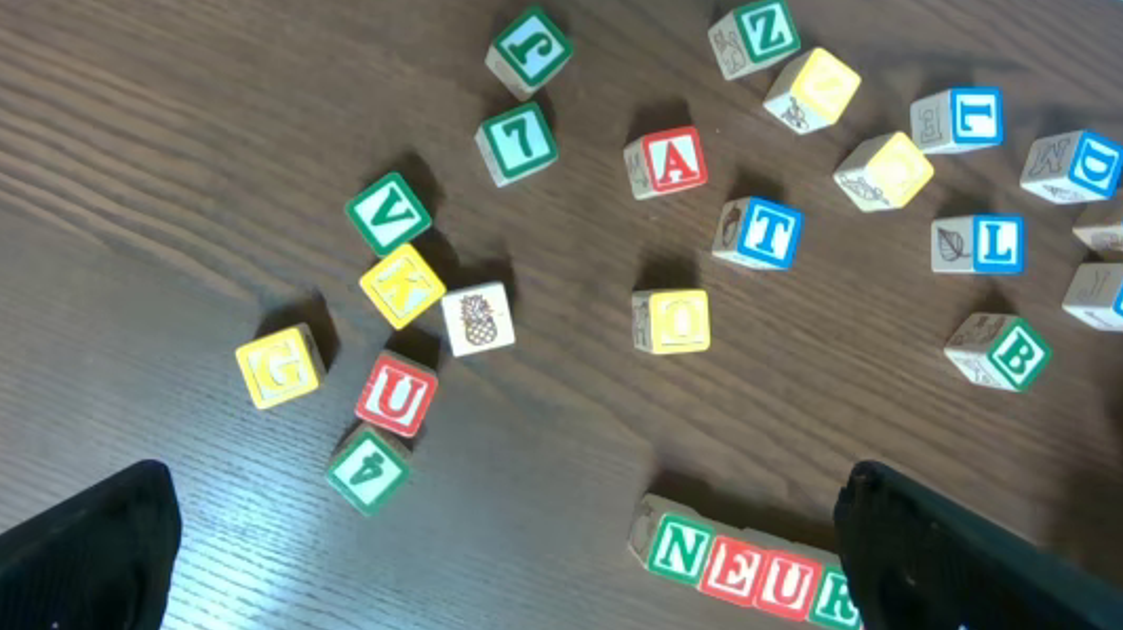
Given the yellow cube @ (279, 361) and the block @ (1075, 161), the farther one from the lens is the block.
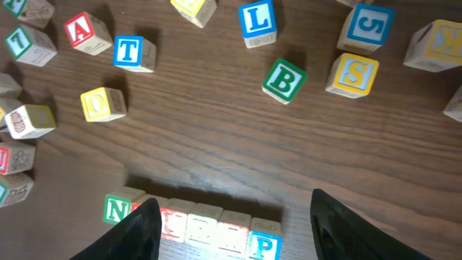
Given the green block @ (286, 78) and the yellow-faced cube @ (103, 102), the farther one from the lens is the yellow-faced cube.
